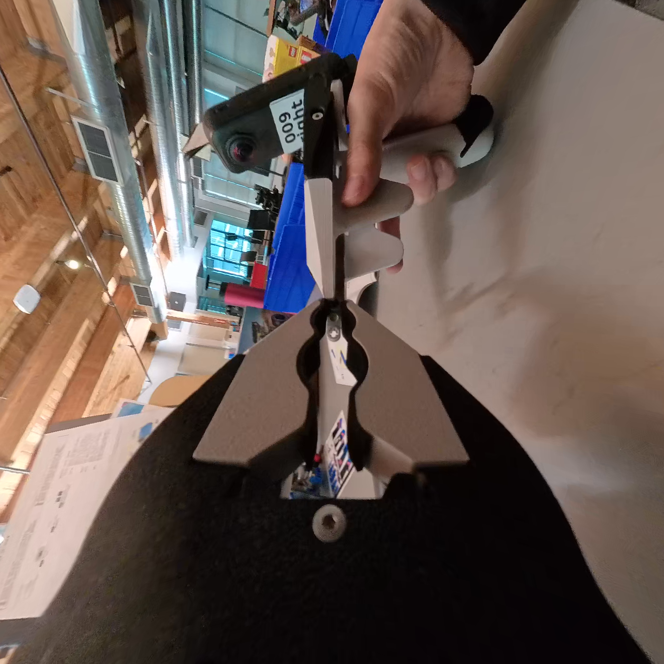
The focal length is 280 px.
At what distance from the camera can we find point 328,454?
1.257 ft

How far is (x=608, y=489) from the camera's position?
0.103 metres

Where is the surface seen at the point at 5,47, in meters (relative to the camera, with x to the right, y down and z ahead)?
(-3.032, -2.641, 2.586)

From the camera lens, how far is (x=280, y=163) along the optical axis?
320.4cm

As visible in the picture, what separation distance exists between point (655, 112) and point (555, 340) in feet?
0.312

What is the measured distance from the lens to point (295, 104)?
0.200 meters

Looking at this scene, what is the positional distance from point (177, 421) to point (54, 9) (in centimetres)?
427.7

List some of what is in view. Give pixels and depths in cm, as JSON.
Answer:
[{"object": "papers", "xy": [64, 503], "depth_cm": 48.5}]

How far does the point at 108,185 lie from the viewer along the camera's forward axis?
3605 millimetres

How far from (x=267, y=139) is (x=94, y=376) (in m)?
6.162

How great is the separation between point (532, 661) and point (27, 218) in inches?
196.34

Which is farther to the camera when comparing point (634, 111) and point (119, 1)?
point (119, 1)

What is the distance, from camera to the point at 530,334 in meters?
0.142

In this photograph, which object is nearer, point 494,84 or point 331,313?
point 331,313

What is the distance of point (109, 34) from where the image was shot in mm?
3306

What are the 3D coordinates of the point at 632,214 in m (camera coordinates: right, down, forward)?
(0.119, -0.046, 0.111)

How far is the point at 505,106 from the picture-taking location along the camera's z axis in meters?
0.184

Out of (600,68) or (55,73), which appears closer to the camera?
(600,68)
